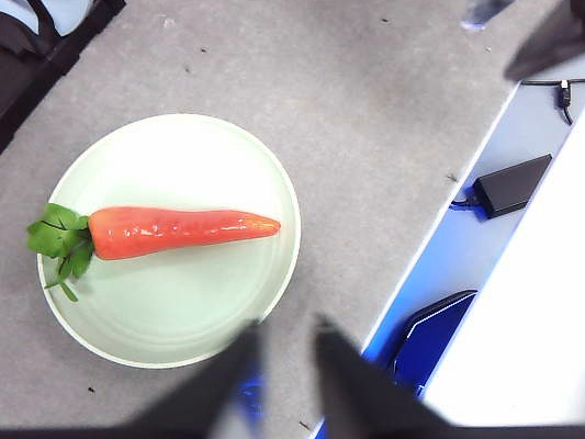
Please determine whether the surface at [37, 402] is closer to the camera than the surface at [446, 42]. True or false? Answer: True
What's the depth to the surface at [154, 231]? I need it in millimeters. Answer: 371 millimeters
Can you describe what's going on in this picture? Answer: A carrot with green leaves at one end lies on a round, pale plate, which rests on a grey surface. To the right is a white structure with dark items and a cable beside it, lit partly by blue light. Blurry dark shapes, probably parts of the gripper, show at the bottom edge.
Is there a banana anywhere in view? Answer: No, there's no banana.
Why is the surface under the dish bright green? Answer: It isn't green; it's grey.
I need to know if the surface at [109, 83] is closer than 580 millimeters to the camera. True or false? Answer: True
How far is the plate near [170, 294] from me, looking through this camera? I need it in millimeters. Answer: 382 millimeters
